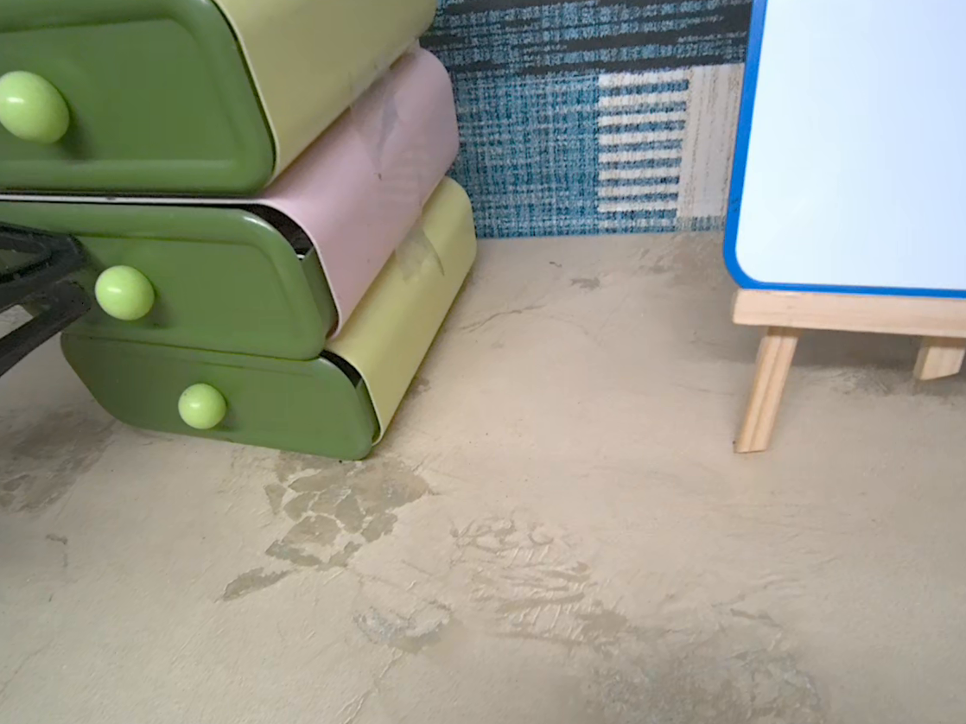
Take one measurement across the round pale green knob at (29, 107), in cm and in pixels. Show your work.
Actual span ≈ 2.5 cm
Edge pixels: (7, 130), (52, 85)
Span in the image = √((52 − 7)² + (130 − 85)²) = 64 px
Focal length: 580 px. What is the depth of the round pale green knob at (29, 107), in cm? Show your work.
Depth = focal length × actual span / span in the image = 580 × 2.5 / 64 = 22.7 cm
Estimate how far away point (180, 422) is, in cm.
38.1
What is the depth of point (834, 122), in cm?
24.7
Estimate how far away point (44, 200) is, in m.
0.291
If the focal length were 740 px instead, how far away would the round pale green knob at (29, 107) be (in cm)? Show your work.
Depth = focal length × actual span / span in the image = 740 × 2.5 / 64 = 28.9 cm
